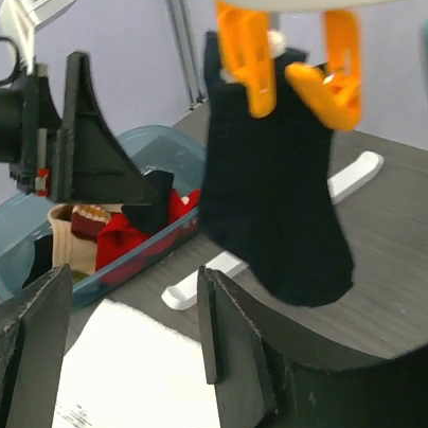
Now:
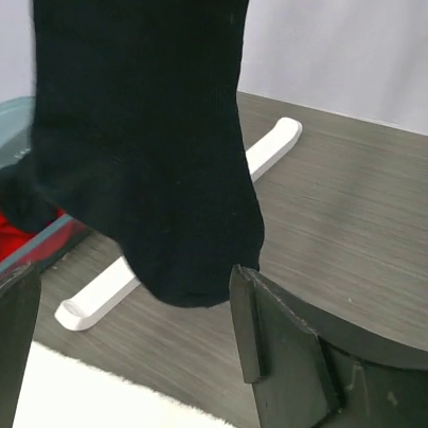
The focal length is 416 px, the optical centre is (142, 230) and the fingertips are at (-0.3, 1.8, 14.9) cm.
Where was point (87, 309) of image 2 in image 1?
[187, 294]
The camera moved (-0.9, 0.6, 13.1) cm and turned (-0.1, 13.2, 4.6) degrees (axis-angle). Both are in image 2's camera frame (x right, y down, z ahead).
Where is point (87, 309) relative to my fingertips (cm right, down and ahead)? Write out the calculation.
Match in image 1: (187, 294)
Lens distortion: small, but the parallax is too slight for a reliable depth
Estimated depth ≈ 39.6 cm
Right of the camera = (x - centre x) * depth / focal length = (87 - 142) * 39.6 / 416 = -5.2 cm
Down from the camera = (y - centre y) * depth / focal length = (309 - 230) * 39.6 / 416 = 7.5 cm
From the fingertips = (right, down, depth) - fingertips = (-5.2, 7.5, 39.6) - (-0.3, 1.8, 14.9) = (-4.9, 5.7, 24.7) cm
Between the fingers? no
